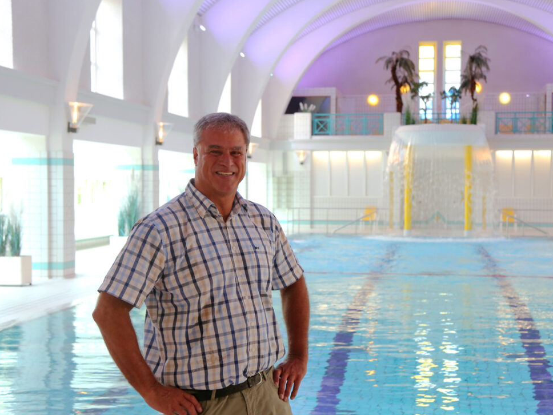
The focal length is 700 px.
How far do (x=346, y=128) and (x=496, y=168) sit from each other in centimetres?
537

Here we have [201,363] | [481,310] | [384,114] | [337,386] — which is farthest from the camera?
[384,114]

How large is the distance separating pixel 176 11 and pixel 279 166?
1122 cm

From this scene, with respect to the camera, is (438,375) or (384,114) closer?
(438,375)

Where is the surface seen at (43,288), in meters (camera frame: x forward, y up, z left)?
(9.60, -1.09, 3.14)

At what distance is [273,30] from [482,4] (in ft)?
26.5

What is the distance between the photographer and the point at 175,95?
1692cm

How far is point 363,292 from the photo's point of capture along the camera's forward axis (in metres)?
9.37

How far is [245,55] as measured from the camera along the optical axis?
2053 cm

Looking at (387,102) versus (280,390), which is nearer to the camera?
(280,390)

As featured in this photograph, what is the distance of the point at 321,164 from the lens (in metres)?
24.2

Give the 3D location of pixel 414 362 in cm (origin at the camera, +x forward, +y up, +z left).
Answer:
(560, -125, -111)

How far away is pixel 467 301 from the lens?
858cm

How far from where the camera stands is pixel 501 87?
25.5 meters

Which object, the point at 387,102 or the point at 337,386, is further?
the point at 387,102

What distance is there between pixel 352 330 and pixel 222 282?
16.7ft

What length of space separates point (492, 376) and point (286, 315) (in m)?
3.34

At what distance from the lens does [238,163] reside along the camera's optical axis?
2.14 meters

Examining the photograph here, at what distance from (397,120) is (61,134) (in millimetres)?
14554

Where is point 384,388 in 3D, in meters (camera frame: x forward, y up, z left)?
(4.90, -1.27, -0.76)

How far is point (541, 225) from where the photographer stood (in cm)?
2206

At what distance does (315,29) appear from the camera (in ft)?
75.9

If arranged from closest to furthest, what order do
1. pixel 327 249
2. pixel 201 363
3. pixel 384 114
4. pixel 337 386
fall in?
1. pixel 201 363
2. pixel 337 386
3. pixel 327 249
4. pixel 384 114
